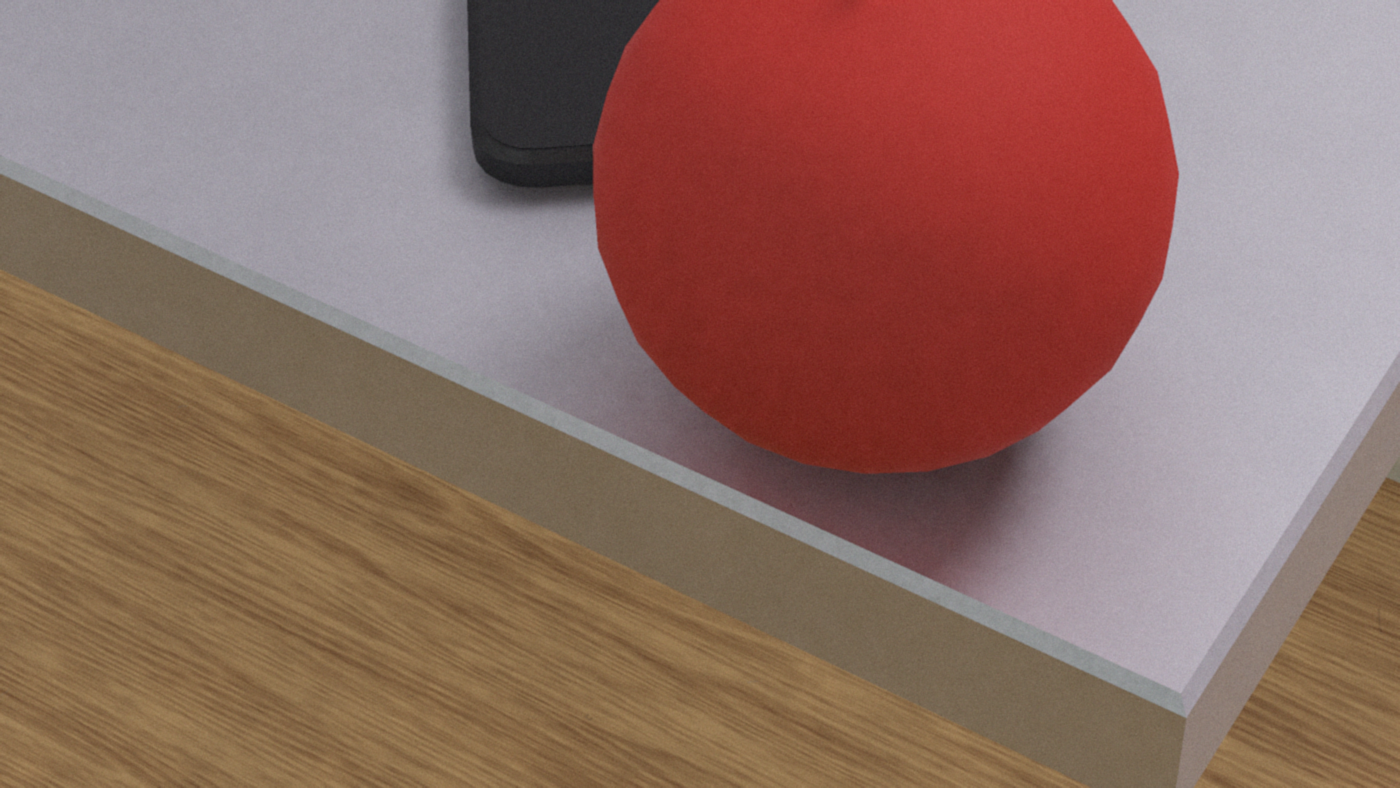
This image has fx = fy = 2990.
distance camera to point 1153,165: 0.40 meters
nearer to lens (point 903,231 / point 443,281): point 903,231
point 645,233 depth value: 0.40 meters
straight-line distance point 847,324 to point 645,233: 0.03 meters
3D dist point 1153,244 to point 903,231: 0.04 meters
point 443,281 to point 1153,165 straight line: 0.12 meters
